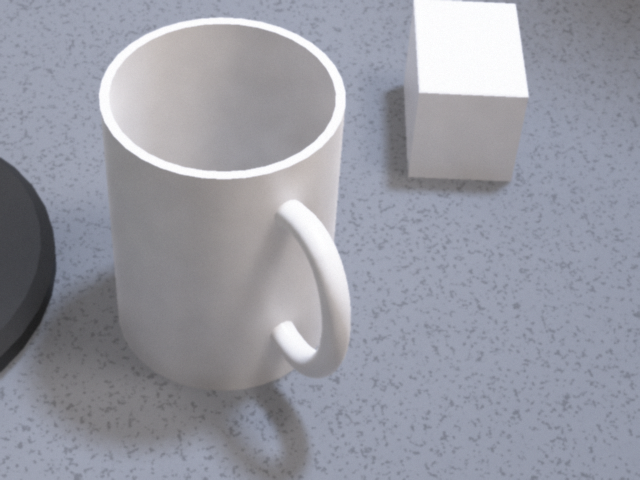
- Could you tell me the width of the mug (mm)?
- About 80 mm.
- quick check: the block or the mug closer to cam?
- The mug.
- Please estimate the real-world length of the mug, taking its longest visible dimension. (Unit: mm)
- About 138 mm.
